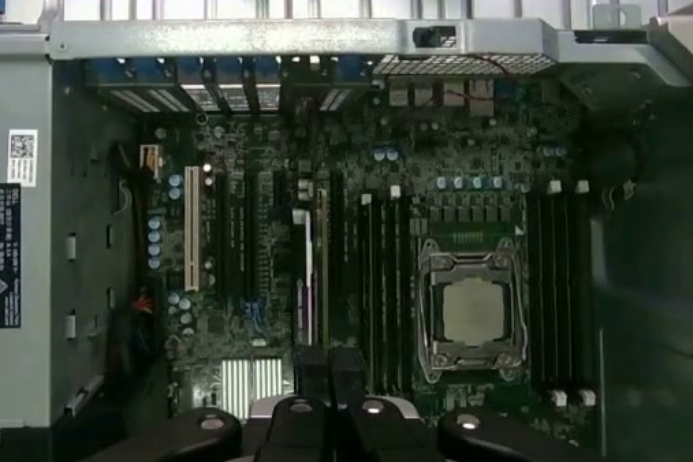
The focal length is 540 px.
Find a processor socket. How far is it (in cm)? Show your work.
Location: (468, 309)
Edges: (469, 254), (471, 368)
Span in pixels = sqrt((471 - 469)**2 + (368 - 254)**2) = 114 px
Actual span ~ 8.1 cm
Distance = focal length * actual span / span in pixels = 540 * 8.1 / 114 = 38.4 cm
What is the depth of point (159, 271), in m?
0.380
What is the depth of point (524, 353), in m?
0.385
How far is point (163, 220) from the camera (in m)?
0.383
